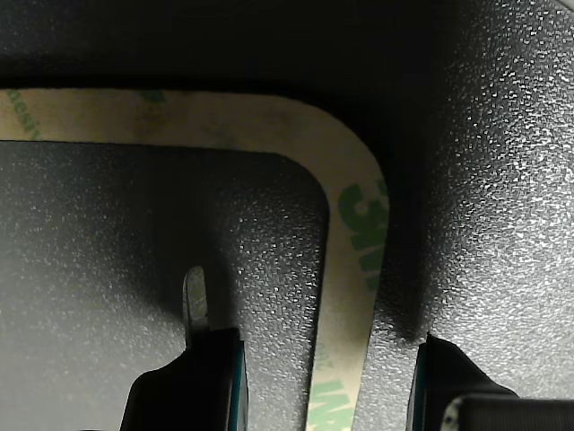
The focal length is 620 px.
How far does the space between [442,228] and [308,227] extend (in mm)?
26

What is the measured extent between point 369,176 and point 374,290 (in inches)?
0.96

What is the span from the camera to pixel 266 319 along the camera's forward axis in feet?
0.423

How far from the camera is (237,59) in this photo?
101 millimetres

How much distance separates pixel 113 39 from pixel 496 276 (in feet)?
0.288

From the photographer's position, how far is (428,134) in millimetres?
107

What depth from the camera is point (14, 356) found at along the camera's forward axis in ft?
0.461

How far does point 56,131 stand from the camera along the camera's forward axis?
0.350ft

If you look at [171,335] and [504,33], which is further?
[171,335]

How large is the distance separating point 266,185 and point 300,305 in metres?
0.028

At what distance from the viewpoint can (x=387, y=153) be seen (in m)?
0.109

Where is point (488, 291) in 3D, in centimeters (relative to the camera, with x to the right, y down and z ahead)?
(4.0, 1.3, 12.4)

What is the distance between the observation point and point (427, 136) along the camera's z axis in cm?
10.7

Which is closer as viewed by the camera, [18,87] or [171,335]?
[18,87]

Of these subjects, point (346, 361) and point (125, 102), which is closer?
point (125, 102)

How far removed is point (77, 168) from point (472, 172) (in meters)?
0.075

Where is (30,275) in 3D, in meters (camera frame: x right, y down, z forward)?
(-0.060, 0.010, 0.126)

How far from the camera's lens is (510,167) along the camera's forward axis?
109 mm

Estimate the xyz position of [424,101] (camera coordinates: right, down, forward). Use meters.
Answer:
(0.022, -0.022, 0.104)

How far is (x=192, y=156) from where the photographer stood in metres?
0.110

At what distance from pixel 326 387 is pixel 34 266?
0.071 metres
